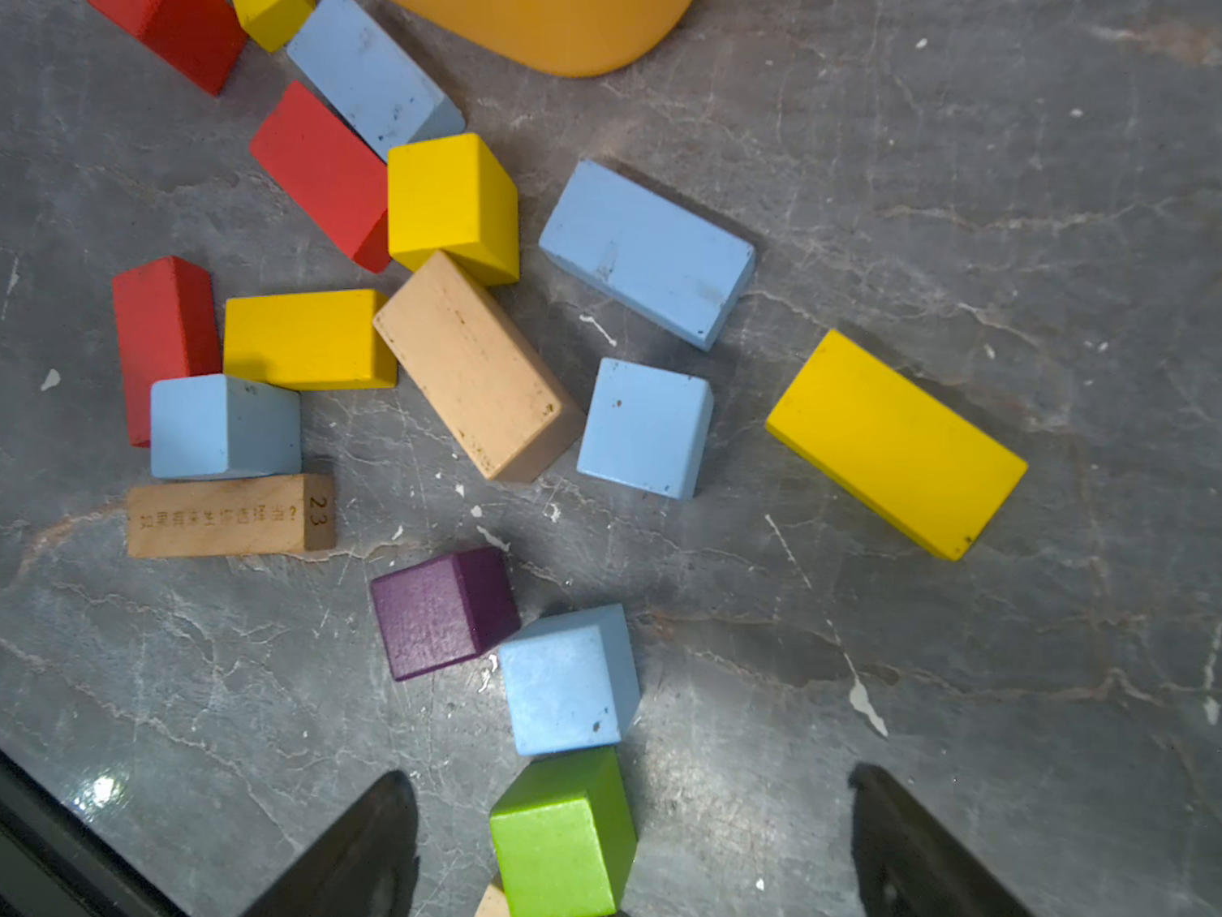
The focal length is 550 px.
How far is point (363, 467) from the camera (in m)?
0.19
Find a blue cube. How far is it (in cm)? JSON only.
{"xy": [651, 411], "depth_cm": 14.3}
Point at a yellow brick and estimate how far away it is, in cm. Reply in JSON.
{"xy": [905, 454], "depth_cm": 14.4}
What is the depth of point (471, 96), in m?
0.19
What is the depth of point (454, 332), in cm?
15.5
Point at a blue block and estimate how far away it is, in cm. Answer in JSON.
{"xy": [570, 674], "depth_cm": 14.6}
